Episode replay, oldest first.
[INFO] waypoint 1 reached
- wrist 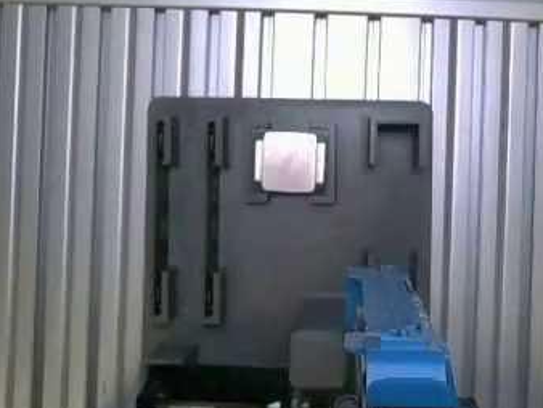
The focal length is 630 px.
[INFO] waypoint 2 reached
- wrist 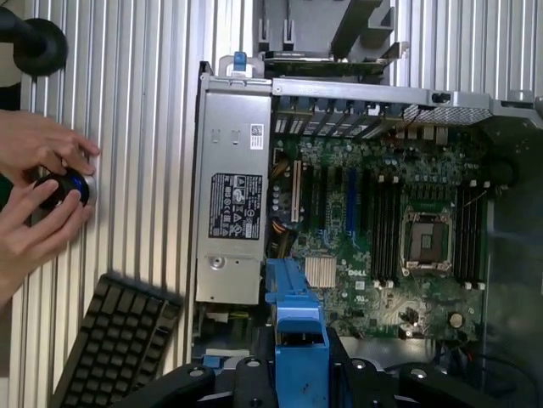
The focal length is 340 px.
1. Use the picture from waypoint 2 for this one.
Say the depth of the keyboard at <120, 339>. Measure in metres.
0.455 metres
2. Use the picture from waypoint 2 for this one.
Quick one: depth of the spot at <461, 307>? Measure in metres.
0.490 metres
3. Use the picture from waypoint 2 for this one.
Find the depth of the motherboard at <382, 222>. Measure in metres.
0.484 metres
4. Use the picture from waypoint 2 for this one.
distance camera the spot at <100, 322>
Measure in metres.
0.455 metres
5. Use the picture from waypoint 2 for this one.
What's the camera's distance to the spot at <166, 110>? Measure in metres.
0.491 metres
